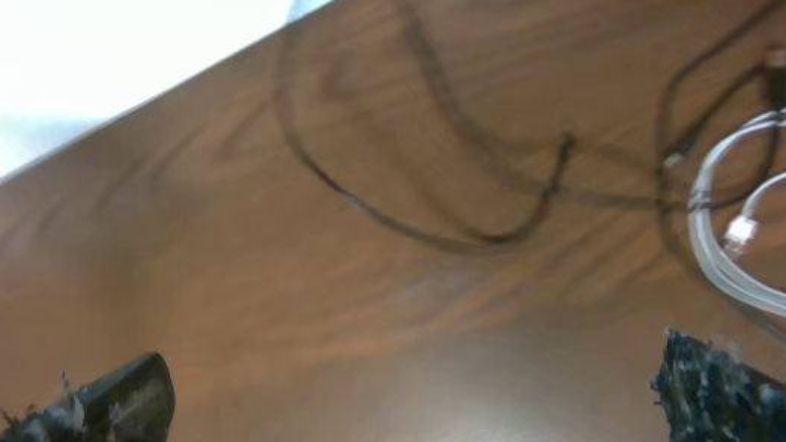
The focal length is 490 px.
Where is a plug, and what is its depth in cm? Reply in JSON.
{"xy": [741, 229], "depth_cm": 34.8}
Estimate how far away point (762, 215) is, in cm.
34.6
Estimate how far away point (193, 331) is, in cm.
52.1
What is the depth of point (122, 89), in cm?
55.3
